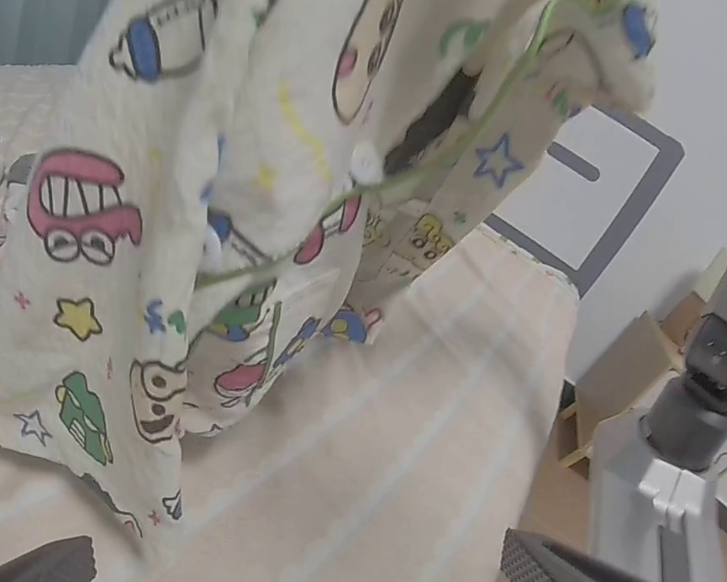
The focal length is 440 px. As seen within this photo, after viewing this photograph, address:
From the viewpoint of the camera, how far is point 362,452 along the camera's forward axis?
379mm

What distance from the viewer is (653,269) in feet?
3.622

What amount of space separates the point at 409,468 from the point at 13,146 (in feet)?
2.362

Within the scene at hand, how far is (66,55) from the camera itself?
1193mm

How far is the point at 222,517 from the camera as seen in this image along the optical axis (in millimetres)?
271

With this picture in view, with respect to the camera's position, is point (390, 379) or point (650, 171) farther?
point (650, 171)

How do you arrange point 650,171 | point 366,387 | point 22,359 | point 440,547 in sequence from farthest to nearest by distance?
point 650,171 → point 366,387 → point 440,547 → point 22,359

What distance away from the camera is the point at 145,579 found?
21.3 cm

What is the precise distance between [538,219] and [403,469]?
96.5cm

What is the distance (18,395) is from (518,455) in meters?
0.485

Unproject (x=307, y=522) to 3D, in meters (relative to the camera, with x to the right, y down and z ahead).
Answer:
(-0.039, 0.174, 0.299)

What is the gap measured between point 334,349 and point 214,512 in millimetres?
239

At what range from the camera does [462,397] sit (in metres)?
0.514

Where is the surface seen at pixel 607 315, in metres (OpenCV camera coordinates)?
(0.707, 0.062, 1.198)

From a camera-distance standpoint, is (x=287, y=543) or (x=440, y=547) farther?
(x=440, y=547)

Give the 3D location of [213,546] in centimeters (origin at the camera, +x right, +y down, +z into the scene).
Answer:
(-9.7, 17.2, 25.1)

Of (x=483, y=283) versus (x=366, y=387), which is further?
(x=483, y=283)

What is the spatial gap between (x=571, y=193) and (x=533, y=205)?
10.6 centimetres

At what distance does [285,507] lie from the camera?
30.1 cm

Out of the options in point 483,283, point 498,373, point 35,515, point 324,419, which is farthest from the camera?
point 483,283

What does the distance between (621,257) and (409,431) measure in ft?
3.231

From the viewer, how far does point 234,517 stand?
27.6 centimetres

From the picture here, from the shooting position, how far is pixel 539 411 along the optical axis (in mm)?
570
